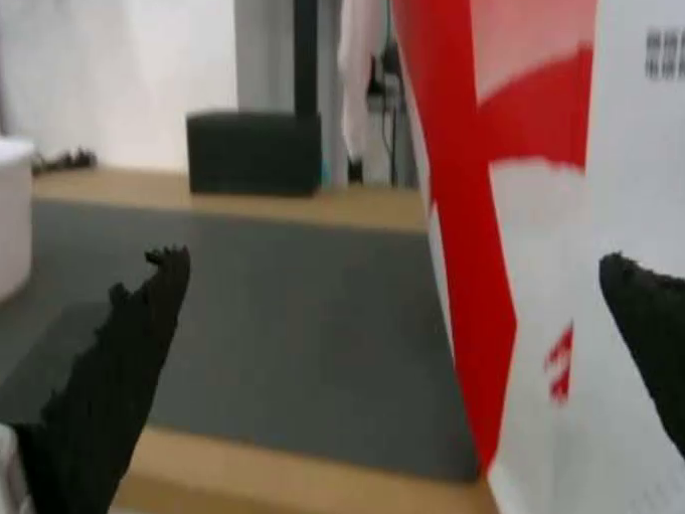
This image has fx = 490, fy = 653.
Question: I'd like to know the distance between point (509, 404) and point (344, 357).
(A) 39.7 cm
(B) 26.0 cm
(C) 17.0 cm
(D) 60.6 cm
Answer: C

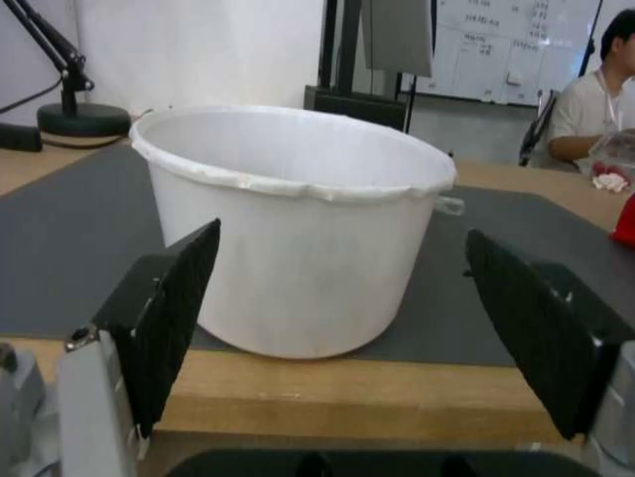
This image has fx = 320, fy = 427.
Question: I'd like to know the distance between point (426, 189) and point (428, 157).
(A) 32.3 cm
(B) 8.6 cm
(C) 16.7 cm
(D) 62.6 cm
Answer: B

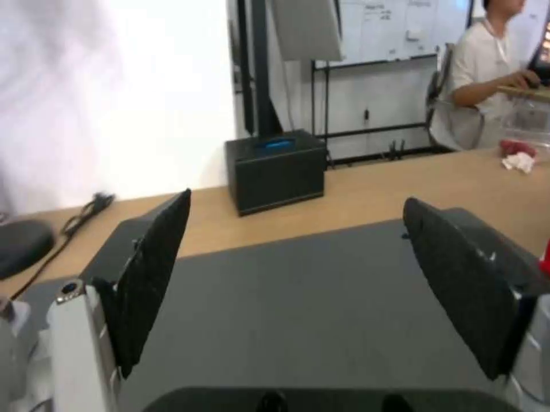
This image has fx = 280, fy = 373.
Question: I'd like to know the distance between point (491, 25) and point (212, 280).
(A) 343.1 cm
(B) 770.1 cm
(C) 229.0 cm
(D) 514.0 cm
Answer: C

